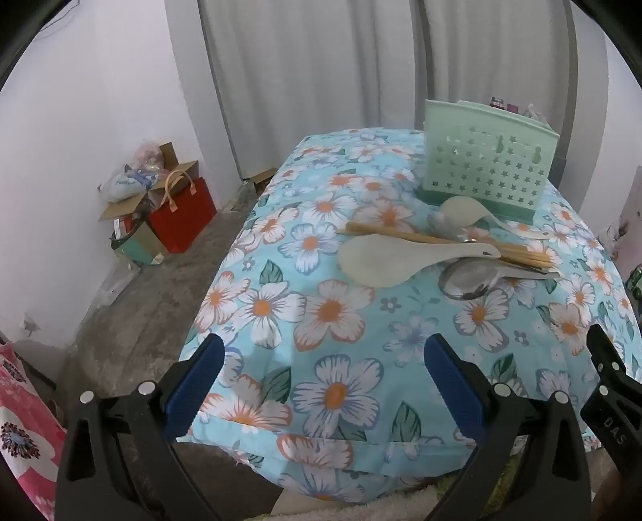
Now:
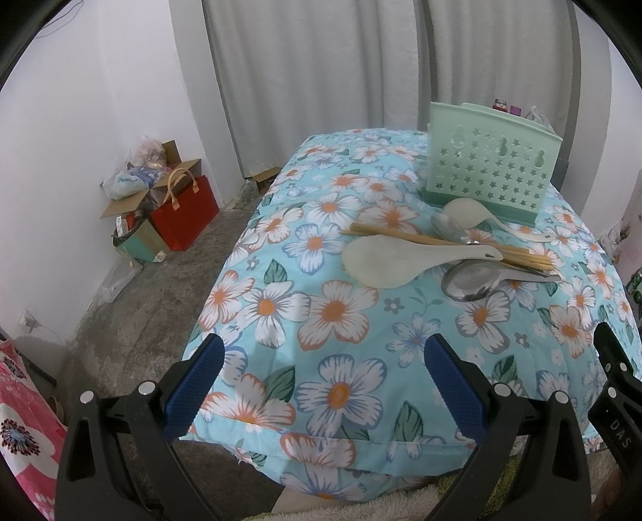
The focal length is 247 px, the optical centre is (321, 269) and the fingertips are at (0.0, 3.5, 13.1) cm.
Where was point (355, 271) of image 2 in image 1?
[351, 270]
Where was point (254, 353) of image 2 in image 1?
[249, 354]
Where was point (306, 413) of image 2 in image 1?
[302, 414]
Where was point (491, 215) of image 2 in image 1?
[488, 213]
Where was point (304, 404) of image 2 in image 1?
[300, 404]
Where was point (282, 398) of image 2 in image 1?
[278, 399]
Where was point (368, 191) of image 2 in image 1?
[364, 190]
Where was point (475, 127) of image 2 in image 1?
[471, 125]
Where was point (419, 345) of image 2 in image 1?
[416, 344]
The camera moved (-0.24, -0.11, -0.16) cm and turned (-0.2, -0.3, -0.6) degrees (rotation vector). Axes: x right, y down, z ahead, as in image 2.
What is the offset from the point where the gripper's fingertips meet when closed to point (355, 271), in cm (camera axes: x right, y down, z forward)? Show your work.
In image 1: (351, 270)
Lens distortion: small
With the camera's turn undone = (351, 270) rotated by (0.2, 0.3, 0.6) degrees = (352, 269)
Shift in x = 352 - 355 = -3 px, too small to triangulate
Depth ≈ 22.1 cm
Right of the camera = (x - centre x) × depth / focal length = (355 - 321) × 22.1 / 247 = 3.0 cm
Down from the camera = (y - centre y) × depth / focal length = (271 - 269) × 22.1 / 247 = 0.2 cm
From the fingertips = (right, down, depth) - fingertips = (3.0, 0.2, 22.1) - (0.0, 3.5, 13.1) = (3.0, -3.3, 9.0) cm
Between the fingers? no
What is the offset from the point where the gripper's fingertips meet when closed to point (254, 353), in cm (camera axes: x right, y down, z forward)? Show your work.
In image 1: (249, 354)
Lens distortion: small
With the camera's turn undone = (249, 354) rotated by (0.2, 0.3, 0.6) degrees = (250, 352)
Shift in x = 250 - 254 = -4 px, too small to triangulate
Depth ≈ 17.7 cm
Right of the camera ≈ -5.1 cm
Down from the camera ≈ 6.5 cm
From the fingertips = (right, down, depth) - fingertips = (-5.1, 6.5, 17.7) - (0.0, 3.5, 13.1) = (-5.1, 3.0, 4.6) cm
Between the fingers? no
